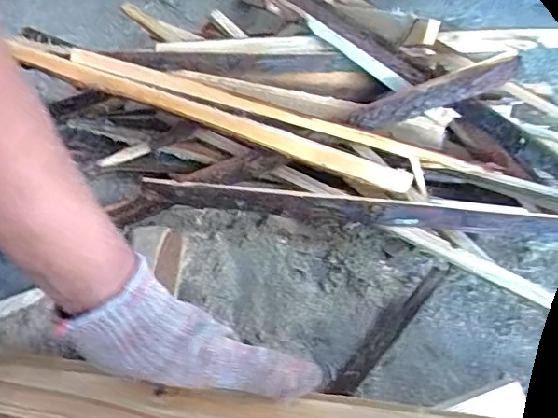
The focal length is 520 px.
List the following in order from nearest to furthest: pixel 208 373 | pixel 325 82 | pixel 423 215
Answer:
pixel 208 373 < pixel 423 215 < pixel 325 82

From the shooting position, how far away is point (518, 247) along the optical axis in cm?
51.5

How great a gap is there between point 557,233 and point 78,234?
40.2 centimetres

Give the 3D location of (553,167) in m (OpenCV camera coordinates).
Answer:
(0.250, -0.038, 0.473)

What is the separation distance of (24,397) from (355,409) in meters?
0.258

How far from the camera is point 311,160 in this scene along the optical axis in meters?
0.520

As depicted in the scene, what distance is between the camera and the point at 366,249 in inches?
20.60

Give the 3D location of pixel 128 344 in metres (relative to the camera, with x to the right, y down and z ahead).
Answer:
(-0.087, 0.078, 0.300)

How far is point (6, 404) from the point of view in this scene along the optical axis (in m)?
0.394

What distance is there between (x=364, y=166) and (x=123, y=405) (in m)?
0.302

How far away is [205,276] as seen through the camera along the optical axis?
1.732 feet

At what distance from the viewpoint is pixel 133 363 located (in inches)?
12.01

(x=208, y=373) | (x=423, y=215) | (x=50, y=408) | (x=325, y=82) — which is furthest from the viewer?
(x=325, y=82)

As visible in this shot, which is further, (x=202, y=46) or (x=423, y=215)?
(x=202, y=46)

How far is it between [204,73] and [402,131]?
23.0 centimetres

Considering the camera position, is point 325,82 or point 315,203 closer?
point 315,203

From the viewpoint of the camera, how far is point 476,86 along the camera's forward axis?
51.4 cm

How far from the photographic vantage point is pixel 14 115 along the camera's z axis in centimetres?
24.9

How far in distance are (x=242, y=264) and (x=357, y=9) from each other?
361 mm

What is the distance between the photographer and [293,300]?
500mm

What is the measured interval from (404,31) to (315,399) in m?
0.459

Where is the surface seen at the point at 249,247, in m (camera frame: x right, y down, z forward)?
(-0.031, 0.041, 0.548)
